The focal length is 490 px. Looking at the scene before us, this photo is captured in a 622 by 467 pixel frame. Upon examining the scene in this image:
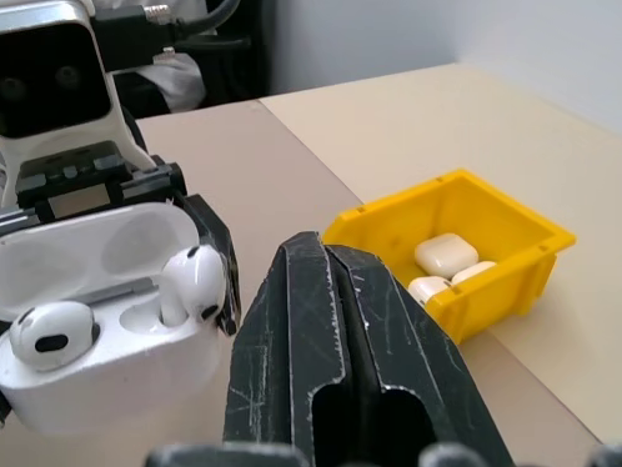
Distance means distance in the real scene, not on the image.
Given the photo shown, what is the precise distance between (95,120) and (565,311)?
0.374 meters

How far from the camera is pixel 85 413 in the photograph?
119 mm

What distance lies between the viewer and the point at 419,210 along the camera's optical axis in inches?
16.19

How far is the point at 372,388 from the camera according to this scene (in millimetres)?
61

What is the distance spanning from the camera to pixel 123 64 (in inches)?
6.51

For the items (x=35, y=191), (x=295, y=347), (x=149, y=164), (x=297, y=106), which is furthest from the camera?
(x=297, y=106)

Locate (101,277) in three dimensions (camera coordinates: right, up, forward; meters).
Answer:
(-0.054, -0.011, 0.125)

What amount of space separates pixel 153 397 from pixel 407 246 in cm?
32.7

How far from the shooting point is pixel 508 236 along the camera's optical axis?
40.3cm

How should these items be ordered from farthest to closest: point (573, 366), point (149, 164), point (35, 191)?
point (573, 366) → point (149, 164) → point (35, 191)

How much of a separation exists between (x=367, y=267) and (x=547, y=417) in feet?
1.025

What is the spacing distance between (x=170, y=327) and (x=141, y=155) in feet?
0.289

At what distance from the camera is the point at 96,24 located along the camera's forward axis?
15.1cm

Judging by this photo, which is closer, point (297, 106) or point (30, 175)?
point (30, 175)

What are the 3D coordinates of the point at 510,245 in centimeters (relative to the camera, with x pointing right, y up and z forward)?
(16.1, -0.9, 40.4)

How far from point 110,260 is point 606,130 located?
72.5cm

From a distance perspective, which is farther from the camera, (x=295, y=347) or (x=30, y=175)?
(x=30, y=175)

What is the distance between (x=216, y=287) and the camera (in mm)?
122

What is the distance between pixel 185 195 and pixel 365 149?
0.465 meters

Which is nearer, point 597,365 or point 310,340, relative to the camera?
point 310,340

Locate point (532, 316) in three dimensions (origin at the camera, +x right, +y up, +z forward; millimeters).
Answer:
(173, -65, 392)

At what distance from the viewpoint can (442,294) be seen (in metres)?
0.308

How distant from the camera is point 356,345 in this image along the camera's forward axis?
66mm
